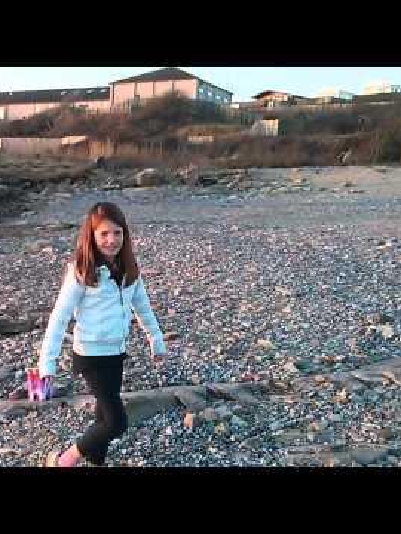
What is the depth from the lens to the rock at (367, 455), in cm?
413.3
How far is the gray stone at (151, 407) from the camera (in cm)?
485.5
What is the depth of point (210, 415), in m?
4.70
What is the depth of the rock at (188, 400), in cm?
496.5
